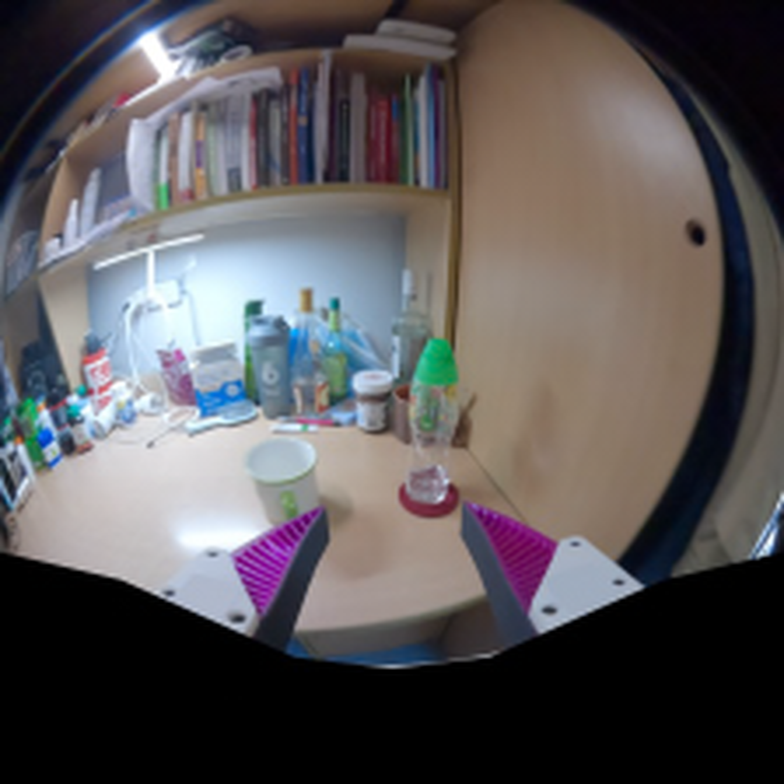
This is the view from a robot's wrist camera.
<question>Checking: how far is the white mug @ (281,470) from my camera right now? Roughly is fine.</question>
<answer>I'd say 416 mm.</answer>
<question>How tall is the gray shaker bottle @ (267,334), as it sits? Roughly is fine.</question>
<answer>Its top is 210 mm up.</answer>
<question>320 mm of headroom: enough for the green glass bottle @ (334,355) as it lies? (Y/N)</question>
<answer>Y.</answer>
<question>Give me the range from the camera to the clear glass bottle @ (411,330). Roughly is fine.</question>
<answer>Maybe 615 mm.</answer>
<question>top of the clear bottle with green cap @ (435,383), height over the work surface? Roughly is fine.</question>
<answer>It reaches 228 mm.</answer>
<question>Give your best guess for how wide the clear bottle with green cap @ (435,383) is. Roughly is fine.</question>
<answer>Around 56 mm, I'd say.</answer>
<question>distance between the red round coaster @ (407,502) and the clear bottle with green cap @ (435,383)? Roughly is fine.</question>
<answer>The distance is about 187 mm.</answer>
